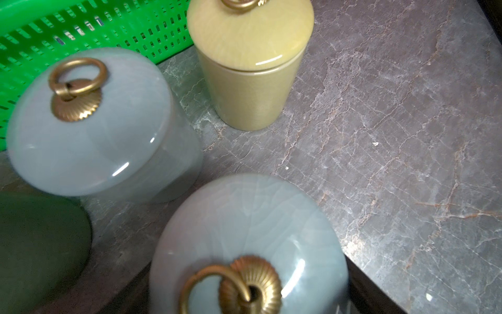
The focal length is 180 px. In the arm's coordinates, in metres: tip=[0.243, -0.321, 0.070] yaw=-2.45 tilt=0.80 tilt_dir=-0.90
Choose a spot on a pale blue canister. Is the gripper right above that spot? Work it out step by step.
Pale blue canister: at (244, 230)
Where the gripper would land: (249, 255)
Gap right in the picture ≈ -0.003 m
Gap up in the picture ≈ 0.014 m
Picture right, in the arm's axes = (cos(yaw), sin(yaw)) = (cos(-2.45), sin(-2.45)) = (-0.770, -0.638)
Picture up, in the arm's axes = (-sin(yaw), cos(yaw)) = (0.638, -0.770)
Move = gap right × picture right + gap up × picture up = -0.003 × (-0.770, -0.638) + 0.014 × (0.638, -0.770) = (0.011, -0.009) m
Goal = tip + move = (0.243, -0.321) + (0.011, -0.009) = (0.254, -0.330) m
Distance to move = √(0.011² + (-0.009)²) = 0.014 m
Lined up (within 0.02 m)? 0.014 < 0.02, so yes
